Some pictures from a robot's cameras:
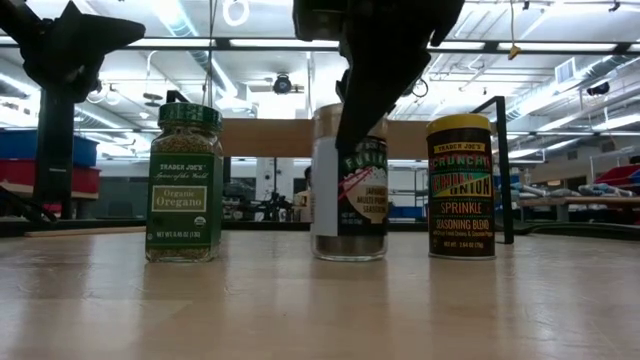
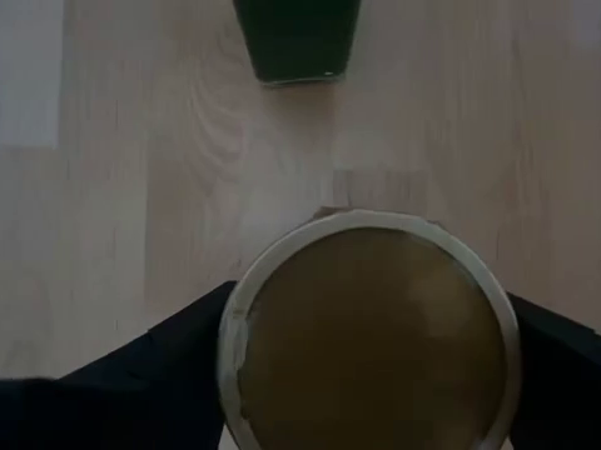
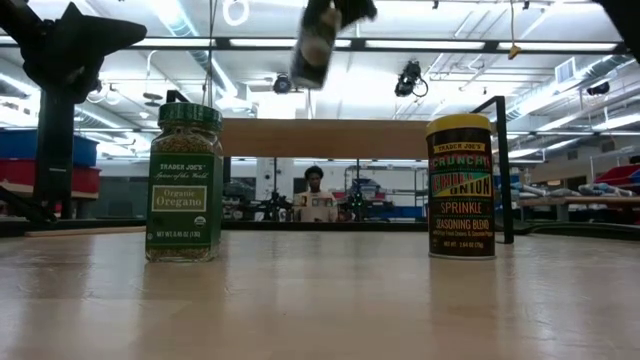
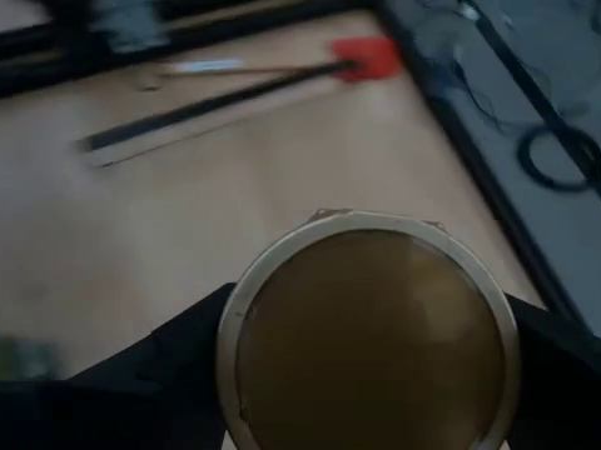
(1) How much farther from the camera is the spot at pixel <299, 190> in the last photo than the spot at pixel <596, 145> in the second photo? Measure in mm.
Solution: 105 millimeters
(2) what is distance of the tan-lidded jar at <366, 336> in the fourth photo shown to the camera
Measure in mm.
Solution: 79 millimeters
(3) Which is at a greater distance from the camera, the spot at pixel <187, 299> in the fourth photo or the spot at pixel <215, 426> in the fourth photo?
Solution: The spot at pixel <187, 299> in the fourth photo
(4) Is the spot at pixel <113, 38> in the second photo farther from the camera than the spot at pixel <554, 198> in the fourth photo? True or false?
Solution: False
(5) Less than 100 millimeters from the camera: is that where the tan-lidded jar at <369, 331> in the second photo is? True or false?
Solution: True
